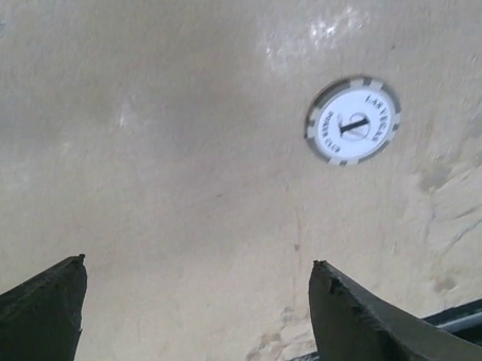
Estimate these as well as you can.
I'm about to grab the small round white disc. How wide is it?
roughly 1.5 inches
